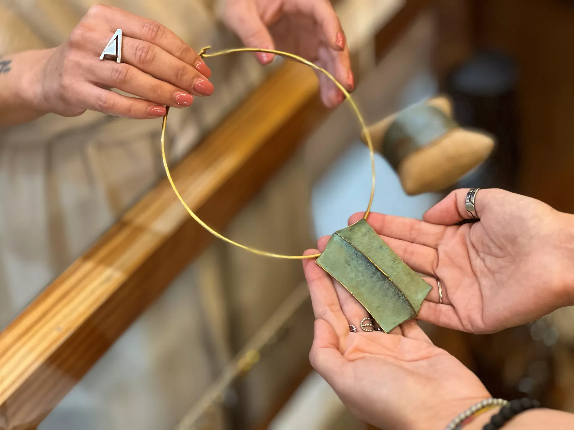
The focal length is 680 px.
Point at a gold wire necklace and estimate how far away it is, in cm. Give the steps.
Pixel: (347, 243)
Edges: (200, 53), (407, 319)
Size in the image = sqrt((407 - 200)^2 + (319 - 53)^2) = 337 px
Physical size ≈ 20.5 cm
Depth = focal length * physical size / size in the image = 680 * 20.5 / 337 = 41.4 cm
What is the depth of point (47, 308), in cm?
41.7
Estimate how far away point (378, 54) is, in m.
0.570
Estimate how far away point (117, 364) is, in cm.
46.4
